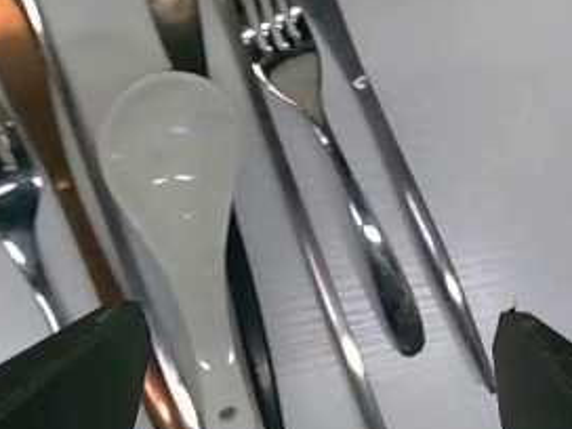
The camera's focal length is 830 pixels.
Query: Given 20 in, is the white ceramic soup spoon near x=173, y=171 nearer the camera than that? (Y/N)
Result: Y
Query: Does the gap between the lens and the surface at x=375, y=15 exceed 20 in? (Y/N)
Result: N
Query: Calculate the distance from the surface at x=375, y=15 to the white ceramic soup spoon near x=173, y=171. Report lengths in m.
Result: 0.089 m
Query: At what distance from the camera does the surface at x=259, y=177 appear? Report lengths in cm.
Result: 28.1 cm
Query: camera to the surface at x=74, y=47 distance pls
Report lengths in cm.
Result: 25.4 cm
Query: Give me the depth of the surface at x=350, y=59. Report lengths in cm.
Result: 28.3 cm
